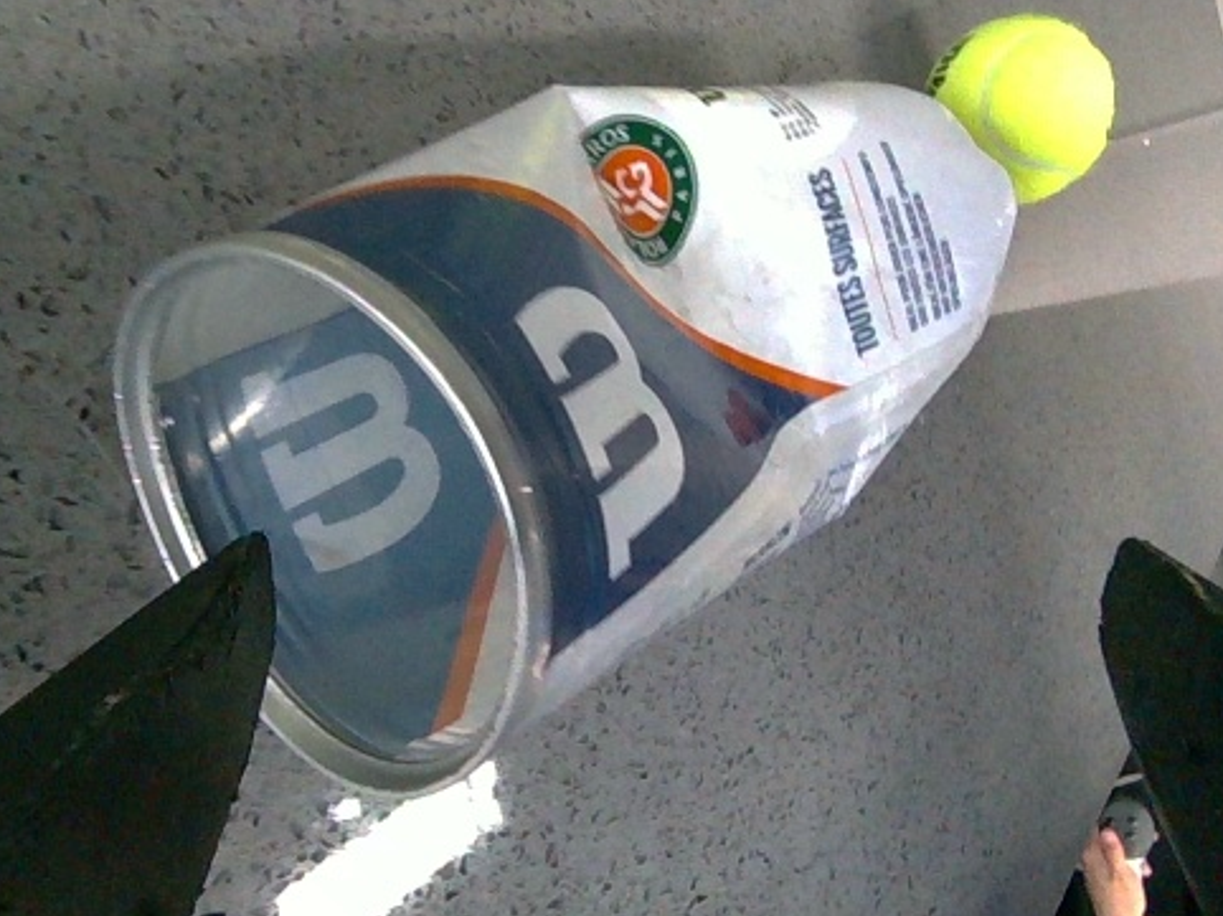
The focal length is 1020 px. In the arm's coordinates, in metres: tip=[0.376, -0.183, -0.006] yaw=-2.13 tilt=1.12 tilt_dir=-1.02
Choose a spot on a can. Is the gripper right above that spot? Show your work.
Can: pixel (516, 392)
Going straight down, the gripper lands at: (533, 606)
Error right in the image ≈ -0.005 m
Error up in the image ≈ 0.024 m
Image right, in the arm's axes = (cos(yaw), sin(yaw)) = (cos(-2.13), sin(-2.13)) = (-0.531, -0.848)
Image up, in the arm's axes = (-sin(yaw), cos(yaw)) = (0.848, -0.531)
Move = error right × image right + error up × image up = -0.005 × (-0.531, -0.848) + 0.024 × (0.848, -0.531) = (0.023, -0.009) m
Target = tip + move = (0.376, -0.183) + (0.023, -0.009) = (0.399, -0.192) m
Length of the move = √(0.023² + (-0.009)²) = 0.025 m
Lined up (within 0.02 m)? 0.025 ≥ 0.02, so no
